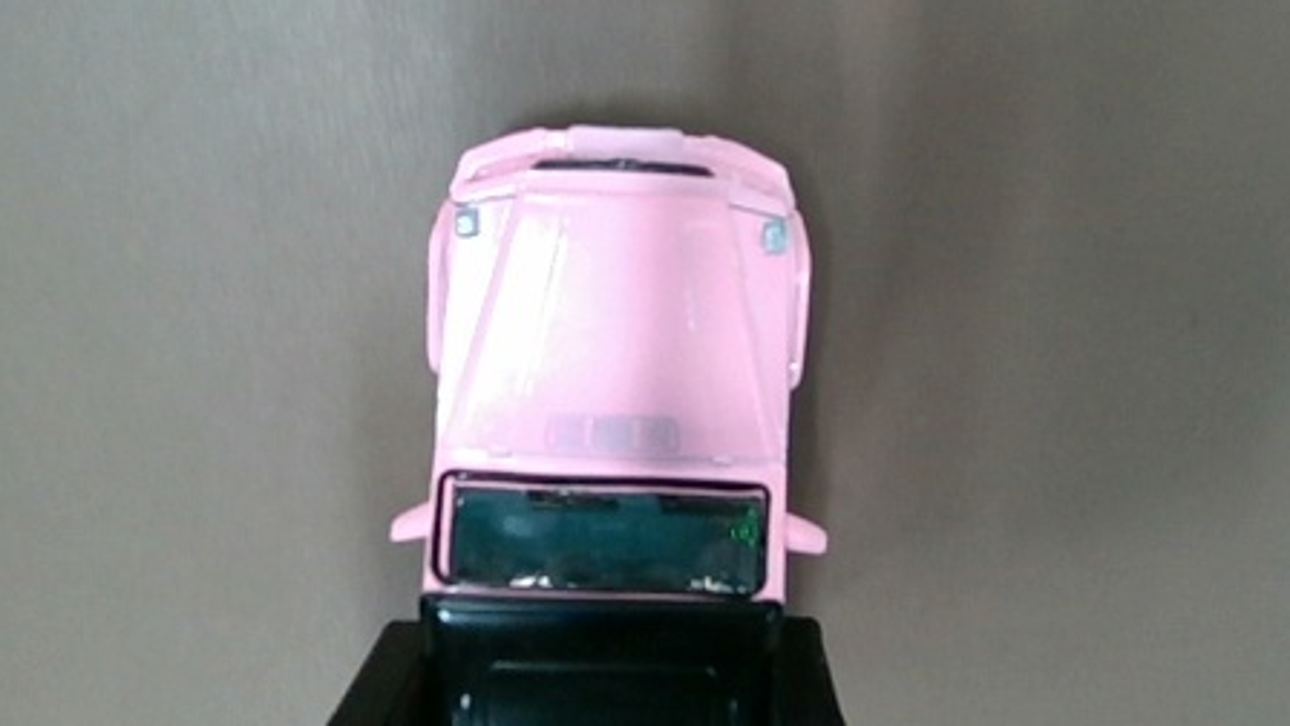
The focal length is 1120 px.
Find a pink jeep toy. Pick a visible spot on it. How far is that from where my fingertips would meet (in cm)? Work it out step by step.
Where the fingertips would meet: pixel (598, 676), depth ~ 16.4 cm
Pink jeep toy: pixel (617, 269), depth ~ 14.1 cm
Forward = object depth - fingertip depth = 14.1 - 16.4 = -2.3 cm
Right of the fingertips ~ 0.4 cm
Down from the fingertips ~ -6.0 cm
Total distance = sqrt(forward**2 + right**2 + down**2) = sqrt((-2.3)**2 + 0.4**2 + (-6.0)**2) = 6.4 cm
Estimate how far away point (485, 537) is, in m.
0.136
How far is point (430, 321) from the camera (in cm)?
15.7
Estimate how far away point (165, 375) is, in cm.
17.8
